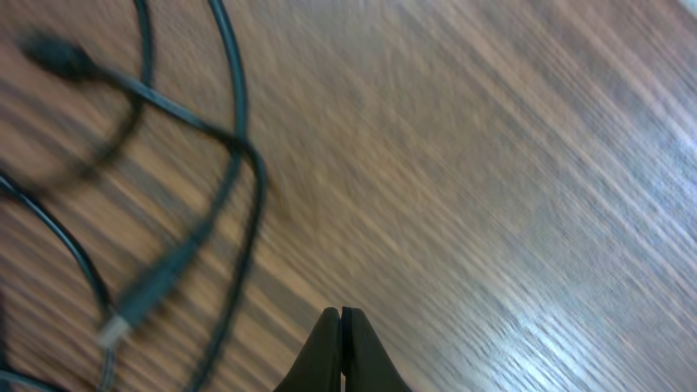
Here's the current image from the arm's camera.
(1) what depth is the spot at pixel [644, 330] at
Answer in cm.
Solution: That's 11.9 cm.
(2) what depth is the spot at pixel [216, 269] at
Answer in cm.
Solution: That's 13.2 cm.
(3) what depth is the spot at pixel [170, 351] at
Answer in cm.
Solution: That's 14.2 cm.
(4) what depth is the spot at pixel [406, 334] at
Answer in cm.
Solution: That's 12.9 cm.
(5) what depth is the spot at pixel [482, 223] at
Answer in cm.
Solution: That's 11.8 cm.
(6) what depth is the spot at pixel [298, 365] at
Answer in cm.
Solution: That's 6.3 cm.
